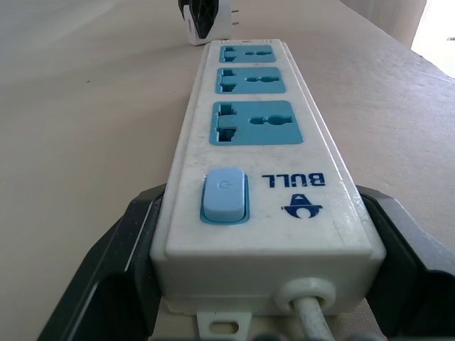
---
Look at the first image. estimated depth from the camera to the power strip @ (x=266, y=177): 8.4 cm
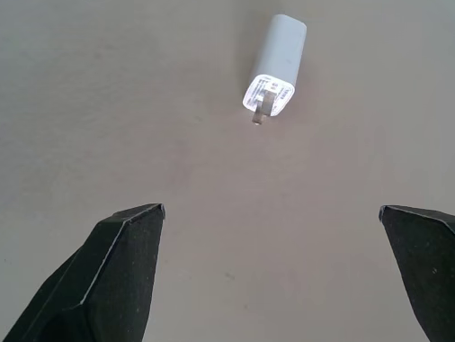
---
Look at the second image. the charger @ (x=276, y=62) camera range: 19.9 cm
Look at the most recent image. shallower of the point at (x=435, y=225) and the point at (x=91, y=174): the point at (x=435, y=225)
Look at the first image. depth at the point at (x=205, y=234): 6.8 cm
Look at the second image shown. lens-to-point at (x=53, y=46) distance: 20.8 cm
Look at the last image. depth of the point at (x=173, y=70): 22.4 cm
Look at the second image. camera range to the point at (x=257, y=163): 21.9 cm
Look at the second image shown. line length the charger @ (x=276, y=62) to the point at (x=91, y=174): 11.7 cm
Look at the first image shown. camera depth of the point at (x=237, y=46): 19.3 cm
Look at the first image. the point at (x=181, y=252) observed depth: 6.5 cm
